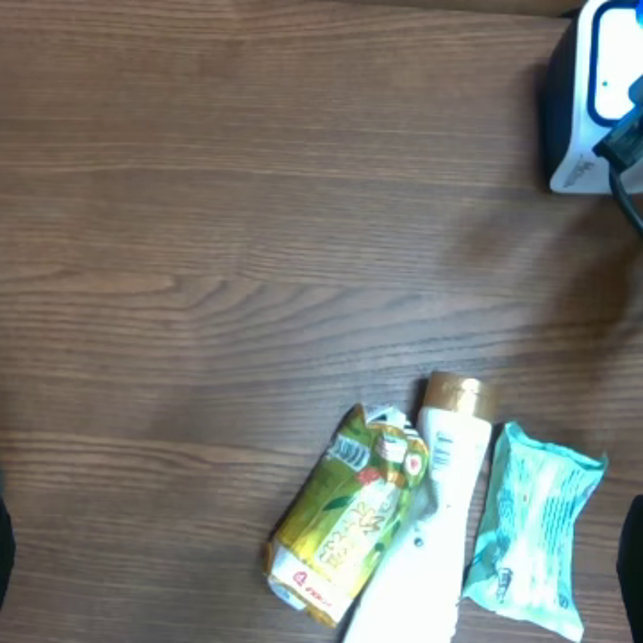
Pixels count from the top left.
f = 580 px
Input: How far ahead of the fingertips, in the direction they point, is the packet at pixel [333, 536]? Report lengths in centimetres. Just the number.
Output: 19.4
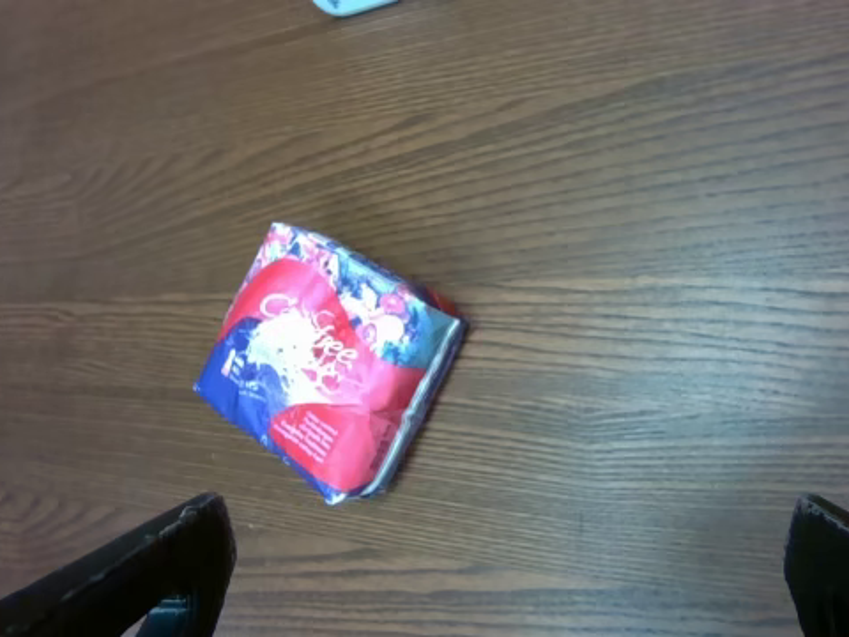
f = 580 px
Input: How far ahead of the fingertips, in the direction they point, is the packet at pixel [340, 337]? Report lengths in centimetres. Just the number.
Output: 20.7
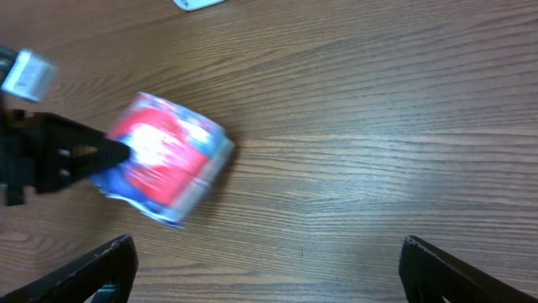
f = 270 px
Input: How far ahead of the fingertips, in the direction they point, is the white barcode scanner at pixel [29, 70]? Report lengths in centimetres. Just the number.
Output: 16.7
